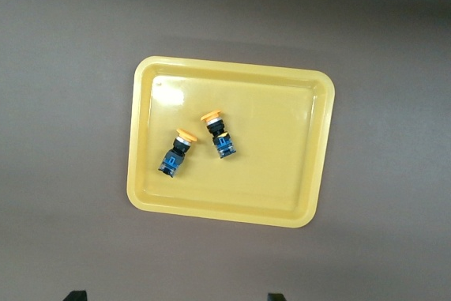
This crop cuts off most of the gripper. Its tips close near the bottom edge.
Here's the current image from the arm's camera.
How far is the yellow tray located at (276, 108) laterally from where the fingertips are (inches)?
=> right: 5.8 inches
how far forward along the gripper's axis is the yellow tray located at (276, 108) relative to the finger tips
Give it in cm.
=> 38.9 centimetres
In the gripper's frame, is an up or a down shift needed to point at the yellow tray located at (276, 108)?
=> up
